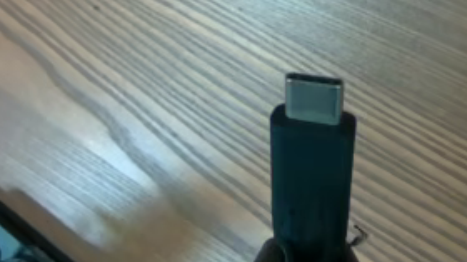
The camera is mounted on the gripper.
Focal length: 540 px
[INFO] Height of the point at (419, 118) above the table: 0 cm.
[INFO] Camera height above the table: 34 cm.
